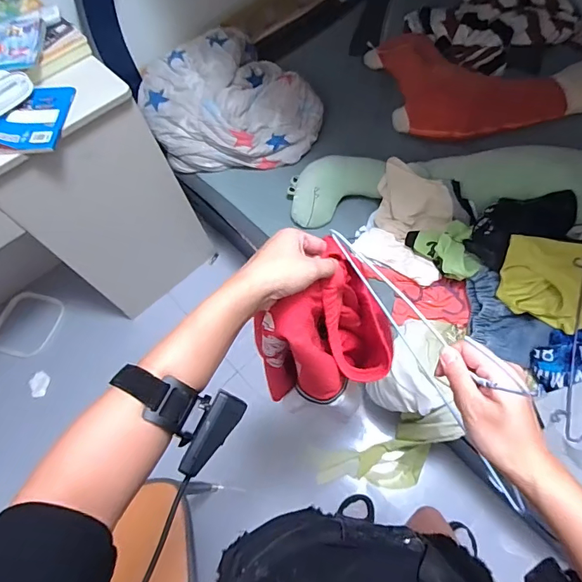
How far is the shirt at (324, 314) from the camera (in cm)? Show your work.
Edges: (325, 236), (325, 404)
Real size ≈ 21.2 cm
Size in the image = 404 − 236 = 168 px
Focal length ≈ 430 px
Depth = focal length × real size ÷ size in the image = 430 × 21.2 ÷ 168 = 54.3 cm
